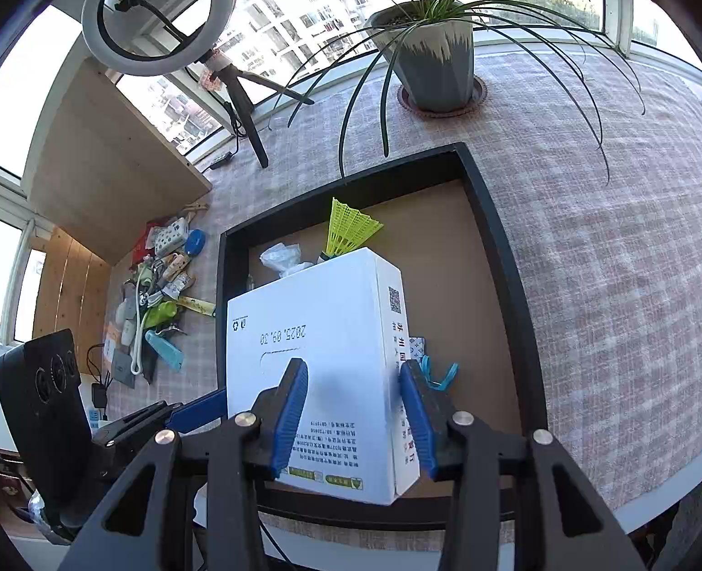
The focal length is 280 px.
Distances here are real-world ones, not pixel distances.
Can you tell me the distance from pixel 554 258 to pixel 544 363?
103 millimetres

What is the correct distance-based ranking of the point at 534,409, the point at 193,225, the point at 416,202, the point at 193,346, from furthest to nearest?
the point at 193,225 → the point at 193,346 → the point at 416,202 → the point at 534,409

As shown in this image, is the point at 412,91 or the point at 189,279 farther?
the point at 189,279

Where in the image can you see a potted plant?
(435, 58)

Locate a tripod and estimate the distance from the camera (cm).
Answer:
(247,108), 35.9 cm

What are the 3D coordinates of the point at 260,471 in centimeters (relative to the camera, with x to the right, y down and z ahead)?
(-2.5, 5.0, 6.1)

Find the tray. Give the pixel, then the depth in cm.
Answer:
(501, 272), 20.9 cm

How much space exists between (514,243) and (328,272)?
20.5 centimetres

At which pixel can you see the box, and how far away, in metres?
(315,336), 0.137 metres

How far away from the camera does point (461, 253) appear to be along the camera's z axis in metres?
0.264

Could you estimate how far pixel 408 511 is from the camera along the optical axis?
0.190 metres

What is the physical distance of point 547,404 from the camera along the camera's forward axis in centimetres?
19.2

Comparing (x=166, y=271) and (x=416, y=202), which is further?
(x=166, y=271)

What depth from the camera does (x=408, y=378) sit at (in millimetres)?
106

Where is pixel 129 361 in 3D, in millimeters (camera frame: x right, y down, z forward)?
(-488, 162, 456)

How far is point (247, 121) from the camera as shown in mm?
369

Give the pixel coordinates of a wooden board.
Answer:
[106, 172]

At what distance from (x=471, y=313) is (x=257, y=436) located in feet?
0.739

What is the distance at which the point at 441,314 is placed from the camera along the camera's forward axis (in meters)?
0.257

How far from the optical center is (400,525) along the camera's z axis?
0.171m

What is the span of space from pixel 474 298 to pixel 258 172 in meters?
0.393

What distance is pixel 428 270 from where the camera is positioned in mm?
274
